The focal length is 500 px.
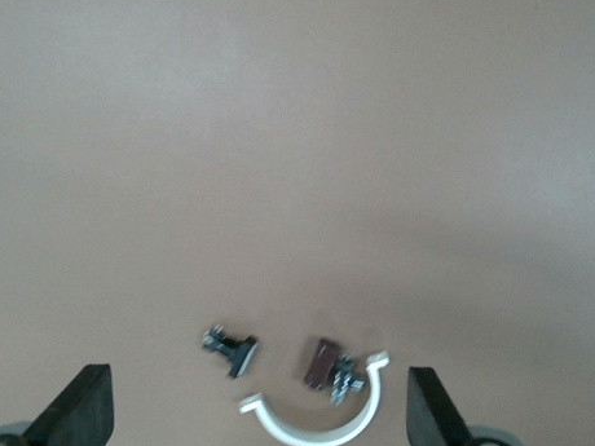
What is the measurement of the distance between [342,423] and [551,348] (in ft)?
0.940

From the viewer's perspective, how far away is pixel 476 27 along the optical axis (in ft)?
1.917

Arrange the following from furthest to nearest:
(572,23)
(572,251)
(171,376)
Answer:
(171,376) → (572,251) → (572,23)

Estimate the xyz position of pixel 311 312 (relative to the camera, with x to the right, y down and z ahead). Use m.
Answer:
(0.017, 0.114, 0.649)

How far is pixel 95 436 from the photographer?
0.139 m

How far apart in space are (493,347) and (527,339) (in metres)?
0.043

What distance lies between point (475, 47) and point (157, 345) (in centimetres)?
54.9

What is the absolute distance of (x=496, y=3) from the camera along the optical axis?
57.9 centimetres

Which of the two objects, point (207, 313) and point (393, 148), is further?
point (207, 313)

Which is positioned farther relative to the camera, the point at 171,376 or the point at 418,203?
the point at 171,376

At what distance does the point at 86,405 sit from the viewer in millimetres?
131

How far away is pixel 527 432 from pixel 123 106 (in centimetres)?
66.7

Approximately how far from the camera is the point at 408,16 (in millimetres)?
585

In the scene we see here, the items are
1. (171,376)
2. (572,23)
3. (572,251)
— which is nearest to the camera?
(572,23)

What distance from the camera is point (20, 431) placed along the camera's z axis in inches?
27.02

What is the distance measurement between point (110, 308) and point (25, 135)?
0.248 metres

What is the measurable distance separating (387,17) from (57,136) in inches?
17.10

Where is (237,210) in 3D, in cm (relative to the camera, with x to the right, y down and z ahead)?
(-7.6, -1.7, 63.2)

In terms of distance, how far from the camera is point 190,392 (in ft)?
2.212

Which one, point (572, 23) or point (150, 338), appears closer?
point (572, 23)

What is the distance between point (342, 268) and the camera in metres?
0.639

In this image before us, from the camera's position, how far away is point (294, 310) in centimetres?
65.0

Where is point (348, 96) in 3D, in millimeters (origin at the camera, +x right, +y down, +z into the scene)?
(62, -154, 604)
